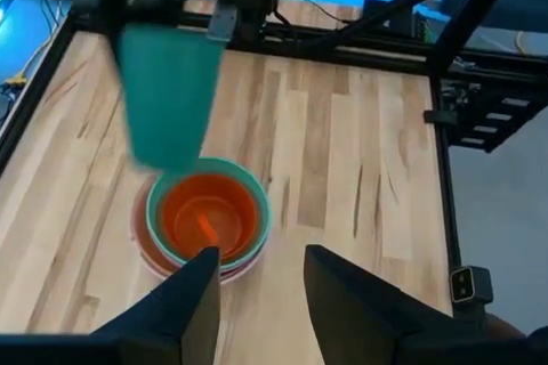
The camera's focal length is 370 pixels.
If the orange-red bowl innermost at pixel <208, 215> and the green cup at pixel <166, 95> swapped places, would the orange-red bowl innermost at pixel <208, 215> end up farther from the camera than it is now?
1: no 2: yes
-> 1
To set a cup down right next to the green cup at pixel <166, 95>, which side of the image should it go on, left or right?
1: right 2: left
-> 2
